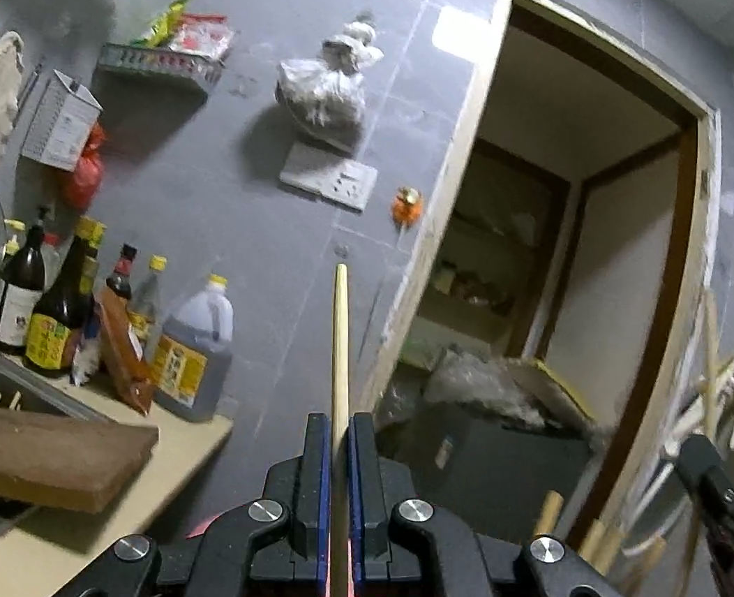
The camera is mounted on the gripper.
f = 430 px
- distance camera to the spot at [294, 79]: 70 cm
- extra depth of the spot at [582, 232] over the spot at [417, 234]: 111 cm
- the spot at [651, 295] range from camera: 125 cm
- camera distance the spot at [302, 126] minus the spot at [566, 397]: -50 cm
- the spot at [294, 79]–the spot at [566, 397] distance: 118 cm
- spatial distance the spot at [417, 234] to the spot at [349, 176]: 17 cm
